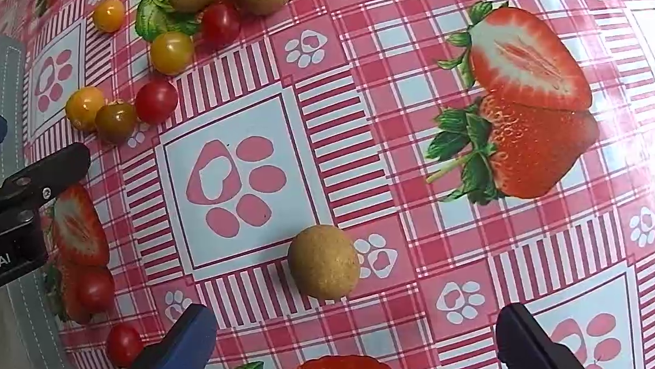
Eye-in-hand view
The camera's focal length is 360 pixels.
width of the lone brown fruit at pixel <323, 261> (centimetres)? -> ~2.5 centimetres
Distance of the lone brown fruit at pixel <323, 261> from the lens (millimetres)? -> ~123 millimetres
